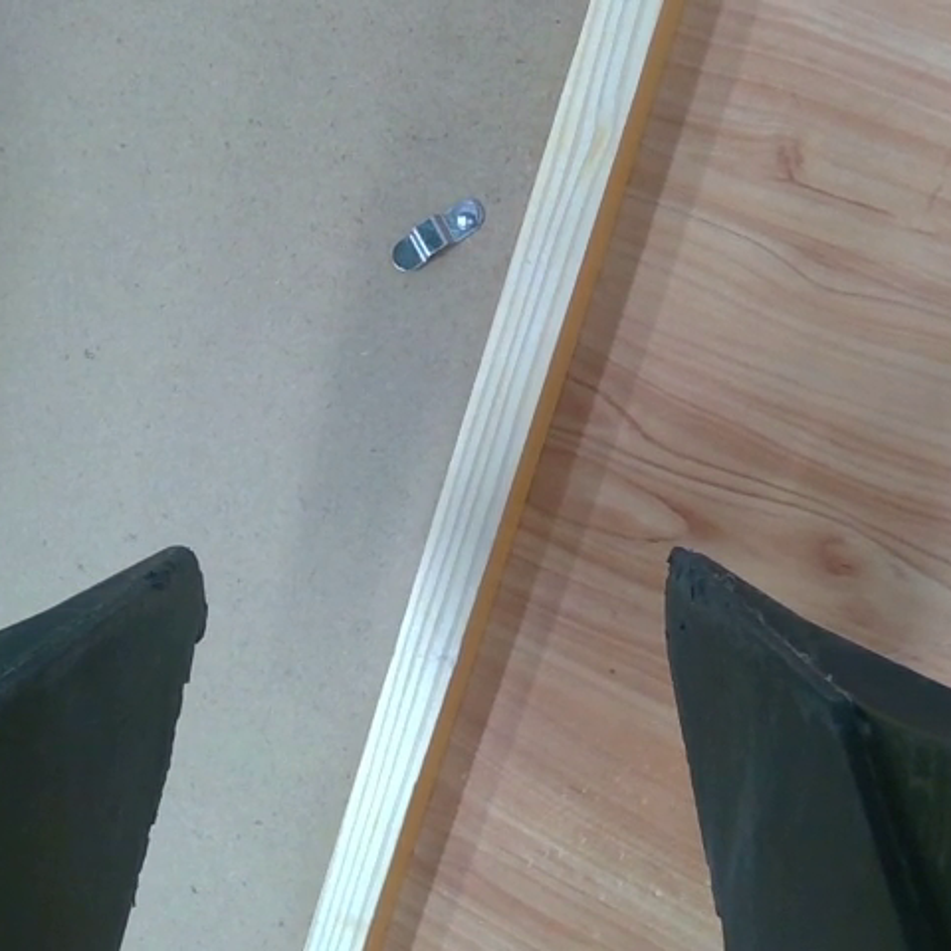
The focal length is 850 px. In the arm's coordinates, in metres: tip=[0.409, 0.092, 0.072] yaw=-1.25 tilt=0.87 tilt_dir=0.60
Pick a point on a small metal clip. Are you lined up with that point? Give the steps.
Small metal clip: pixel (444, 228)
Where the gripper would land if it went straight down: (485, 545)
Error right in the picture ~ -0.011 m
Error up in the picture ~ 0.070 m
Picture right, in the arm's axes = (cos(yaw), sin(yaw)) = (cos(-1.25), sin(-1.25)) = (0.315, -0.949)
Picture up, in the arm's axes = (-sin(yaw), cos(yaw)) = (0.949, 0.315)
Move = error right * picture right + error up * picture up = -0.011 * (0.315, -0.949) + 0.070 * (0.949, 0.315) = (0.063, 0.032) m
Goal = tip + move = (0.409, 0.092) + (0.063, 0.032) = (0.472, 0.124) m
Distance to move = sqrt(0.063**2 + 0.032**2) = 0.071 m
Lined up (within 0.02 m)? 0.071 >= 0.02, so no
